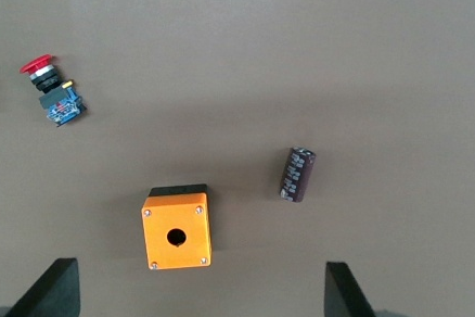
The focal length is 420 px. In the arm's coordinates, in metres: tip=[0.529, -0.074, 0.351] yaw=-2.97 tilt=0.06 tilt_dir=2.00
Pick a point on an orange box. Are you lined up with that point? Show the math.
Orange box: at (174, 210)
Where the gripper would land: (217, 117)
Offset right in the picture ≈ -0.050 m
Offset up in the picture ≈ -0.095 m
Picture right, in the arm's axes = (cos(yaw), sin(yaw)) = (cos(-2.97), sin(-2.97)) = (-0.985, -0.171)
Picture up, in the arm's axes = (-sin(yaw), cos(yaw)) = (0.171, -0.985)
Move = offset right × picture right + offset up × picture up = -0.050 × (-0.985, -0.171) + (-0.095) × (0.171, -0.985) = (0.033, 0.102) m
New position = tip + move = (0.529, -0.074) + (0.033, 0.102) = (0.562, 0.028) m
Distance to move = √(0.033² + 0.102²) = 0.107 m
Lined up (within 0.02 m)? 0.107 ≥ 0.02, so no
